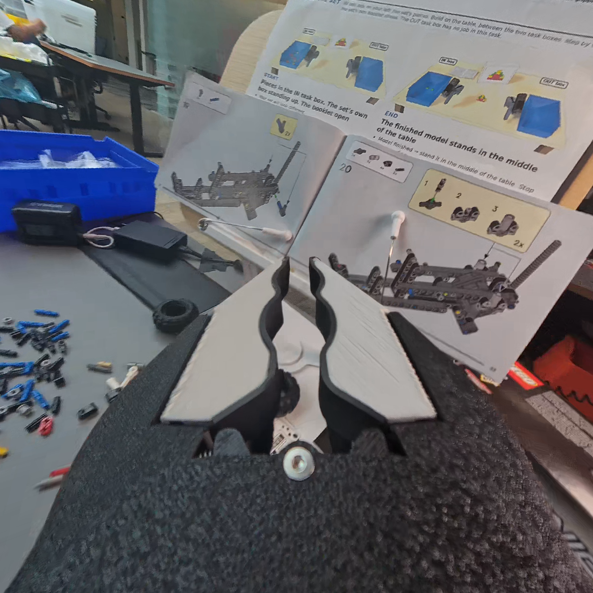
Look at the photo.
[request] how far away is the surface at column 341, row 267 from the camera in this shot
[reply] Estimated at 9.3 inches.
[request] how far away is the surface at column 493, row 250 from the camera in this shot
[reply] Estimated at 7.6 inches.
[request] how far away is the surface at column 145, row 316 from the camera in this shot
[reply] Estimated at 15.0 inches.
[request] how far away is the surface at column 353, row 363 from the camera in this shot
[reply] Estimated at 3.0 inches.
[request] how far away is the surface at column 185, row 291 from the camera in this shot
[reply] Estimated at 17.4 inches.
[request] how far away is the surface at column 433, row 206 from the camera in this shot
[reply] Estimated at 8.2 inches.
